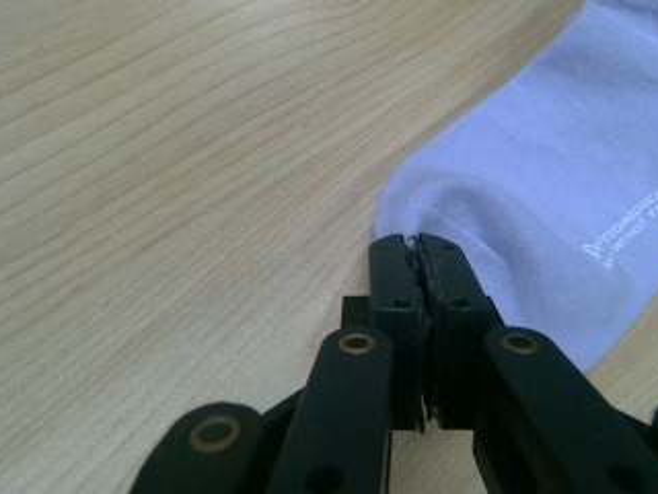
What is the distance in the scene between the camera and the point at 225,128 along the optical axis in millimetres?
154

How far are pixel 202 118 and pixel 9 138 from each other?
0.197 feet

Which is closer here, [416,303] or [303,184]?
[416,303]

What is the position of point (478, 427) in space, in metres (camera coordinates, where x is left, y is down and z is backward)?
(-0.026, 0.032, -0.076)

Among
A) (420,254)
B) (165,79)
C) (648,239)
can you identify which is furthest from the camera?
(165,79)

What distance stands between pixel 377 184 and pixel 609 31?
0.337ft

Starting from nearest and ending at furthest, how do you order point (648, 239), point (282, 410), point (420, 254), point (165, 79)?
point (282, 410)
point (420, 254)
point (648, 239)
point (165, 79)

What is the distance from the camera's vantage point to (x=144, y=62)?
163 mm

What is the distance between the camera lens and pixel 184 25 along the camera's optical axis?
0.559 ft

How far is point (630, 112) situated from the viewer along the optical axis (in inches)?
6.03

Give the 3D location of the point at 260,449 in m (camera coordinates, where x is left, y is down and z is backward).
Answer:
(0.009, 0.026, -0.058)

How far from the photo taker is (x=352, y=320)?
0.09 meters

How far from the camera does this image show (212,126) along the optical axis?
0.15 meters

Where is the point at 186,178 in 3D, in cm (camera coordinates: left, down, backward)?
(4.5, -2.2, -14.7)

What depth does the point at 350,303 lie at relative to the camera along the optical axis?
9.4 cm

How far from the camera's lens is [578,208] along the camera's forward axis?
0.446 ft

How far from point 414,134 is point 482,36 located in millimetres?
58

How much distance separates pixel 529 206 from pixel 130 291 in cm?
11.9

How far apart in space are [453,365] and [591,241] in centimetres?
7.9

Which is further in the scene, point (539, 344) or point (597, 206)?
point (597, 206)

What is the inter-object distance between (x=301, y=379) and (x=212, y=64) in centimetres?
11.5

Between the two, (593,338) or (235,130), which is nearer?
(593,338)

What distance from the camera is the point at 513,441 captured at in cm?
6.3
